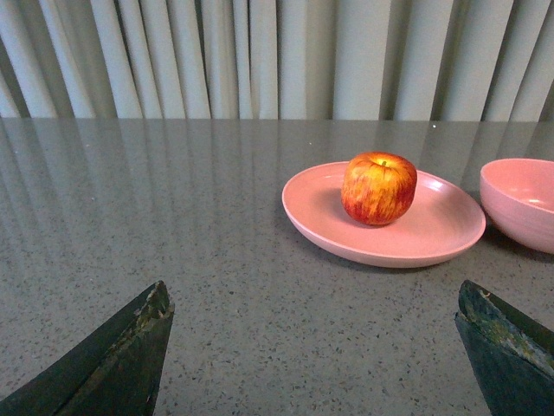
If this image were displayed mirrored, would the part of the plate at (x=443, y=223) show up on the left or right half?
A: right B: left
B
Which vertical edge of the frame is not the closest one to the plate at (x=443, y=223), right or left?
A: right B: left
B
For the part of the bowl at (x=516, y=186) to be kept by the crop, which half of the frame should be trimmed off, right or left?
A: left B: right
A
